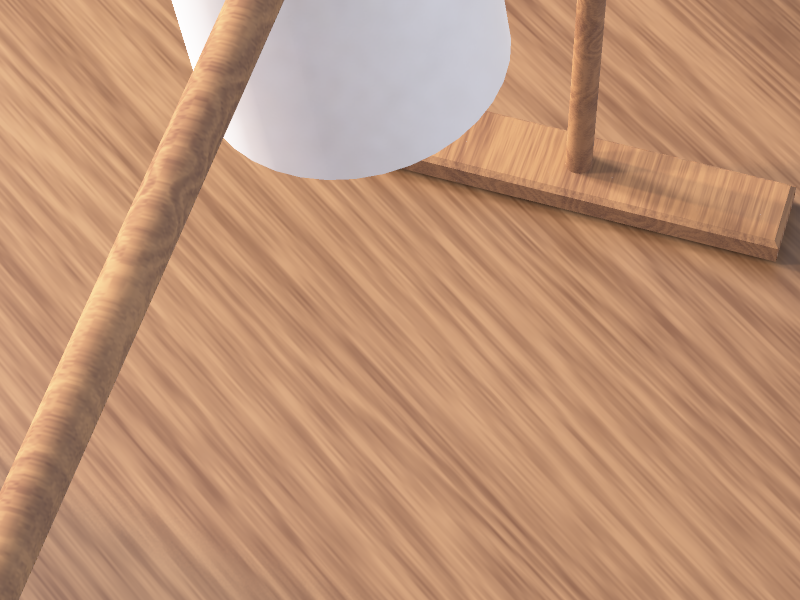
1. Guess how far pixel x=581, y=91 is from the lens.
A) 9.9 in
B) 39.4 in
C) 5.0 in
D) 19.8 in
B
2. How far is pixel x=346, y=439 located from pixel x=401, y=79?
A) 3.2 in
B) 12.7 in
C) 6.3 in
B
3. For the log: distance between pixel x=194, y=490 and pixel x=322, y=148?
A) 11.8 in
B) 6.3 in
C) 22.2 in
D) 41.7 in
A
